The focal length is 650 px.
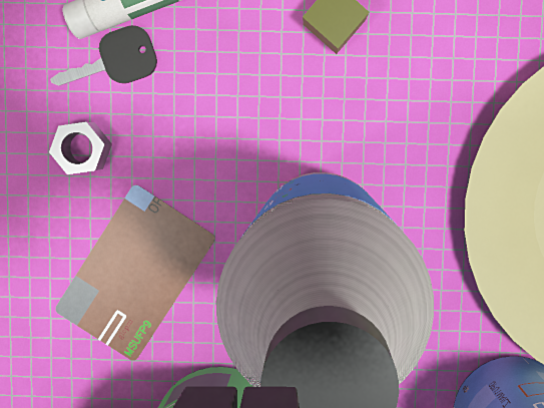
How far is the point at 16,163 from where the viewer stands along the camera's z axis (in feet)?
1.196

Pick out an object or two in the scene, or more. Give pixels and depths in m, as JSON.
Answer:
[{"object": "nut", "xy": [64, 149], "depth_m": 0.353}, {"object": "key", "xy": [117, 58], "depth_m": 0.351}, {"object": "card", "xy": [134, 273], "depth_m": 0.366}, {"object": "block", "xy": [335, 17], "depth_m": 0.322}, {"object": "bottle", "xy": [327, 341], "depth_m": 0.139}]

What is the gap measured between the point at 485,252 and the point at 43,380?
0.840 ft

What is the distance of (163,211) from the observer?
0.361 meters

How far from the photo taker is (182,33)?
35.1 cm

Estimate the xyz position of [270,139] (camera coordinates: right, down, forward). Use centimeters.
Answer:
(0.0, -3.5, 35.4)

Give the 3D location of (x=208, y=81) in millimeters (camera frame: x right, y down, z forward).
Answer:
(-34, -66, 353)

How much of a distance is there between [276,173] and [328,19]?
0.086 metres

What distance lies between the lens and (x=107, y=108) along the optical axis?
0.358 meters

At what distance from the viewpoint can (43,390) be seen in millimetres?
377

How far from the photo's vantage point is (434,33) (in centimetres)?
34.2

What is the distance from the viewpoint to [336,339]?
0.139m

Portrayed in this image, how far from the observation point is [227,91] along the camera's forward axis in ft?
1.157
